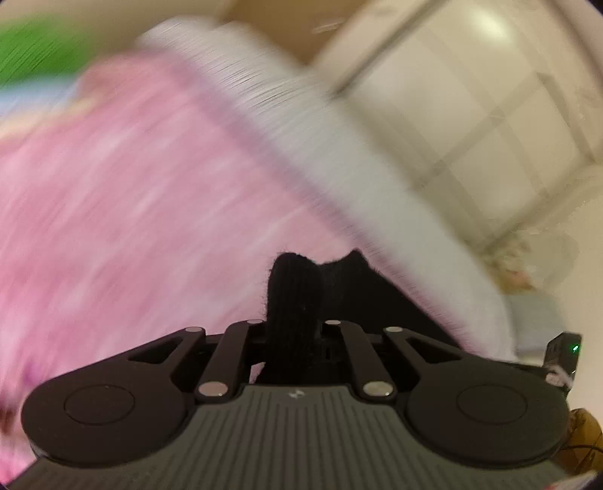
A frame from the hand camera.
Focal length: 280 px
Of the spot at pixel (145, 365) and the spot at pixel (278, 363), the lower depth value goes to the spot at pixel (145, 365).
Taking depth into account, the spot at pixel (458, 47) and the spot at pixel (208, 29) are 1.434 m apart.
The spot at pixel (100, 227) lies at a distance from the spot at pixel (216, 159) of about 0.332 m.
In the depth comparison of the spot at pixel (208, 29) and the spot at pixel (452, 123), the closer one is the spot at pixel (208, 29).
